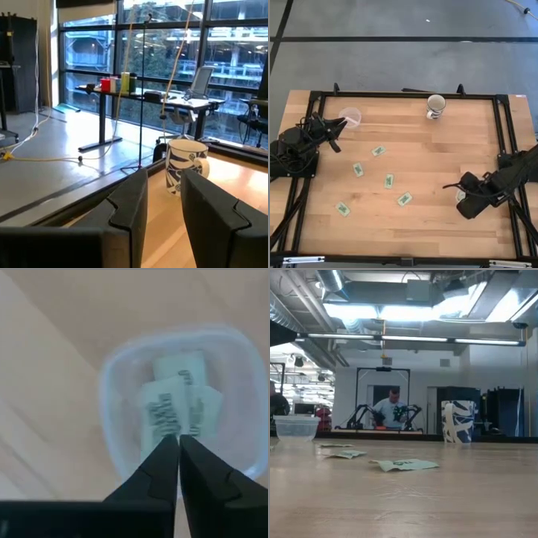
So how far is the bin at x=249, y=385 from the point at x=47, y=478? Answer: around 17.1 cm
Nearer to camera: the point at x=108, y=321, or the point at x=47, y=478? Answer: the point at x=108, y=321
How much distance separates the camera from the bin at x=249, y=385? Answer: around 17.2 cm
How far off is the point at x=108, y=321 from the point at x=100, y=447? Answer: around 9.3 cm
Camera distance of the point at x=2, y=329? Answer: around 19.7 cm
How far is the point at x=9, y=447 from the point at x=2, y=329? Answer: around 9.1 cm
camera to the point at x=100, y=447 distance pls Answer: around 20.3 cm
